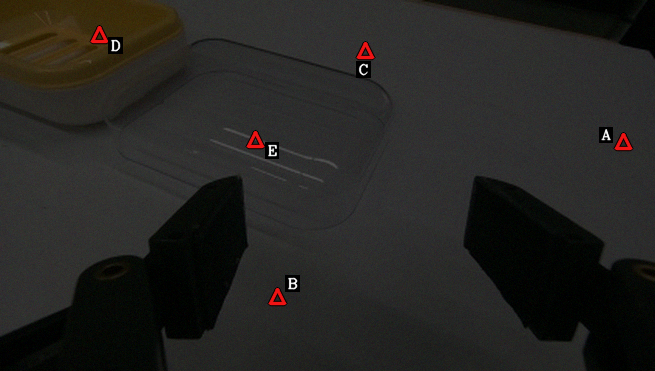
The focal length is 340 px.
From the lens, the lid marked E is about 18.0 centimetres away.
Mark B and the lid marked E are 8.8 centimetres apart.
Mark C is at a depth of 26.2 centimetres.
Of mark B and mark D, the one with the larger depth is mark D.
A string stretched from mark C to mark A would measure 18.1 centimetres.
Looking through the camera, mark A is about 20.6 centimetres away.
